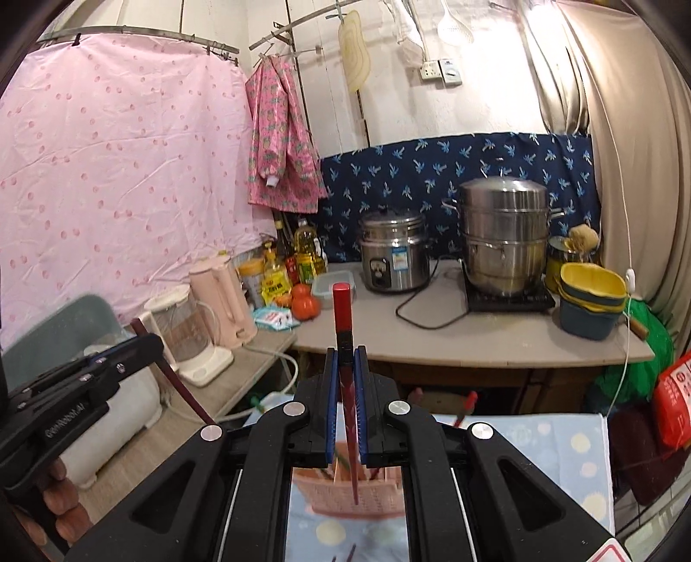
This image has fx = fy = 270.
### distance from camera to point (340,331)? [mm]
~114mm

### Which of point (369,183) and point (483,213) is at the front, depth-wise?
Point (483,213)

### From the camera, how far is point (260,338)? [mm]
~730mm

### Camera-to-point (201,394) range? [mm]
~531mm

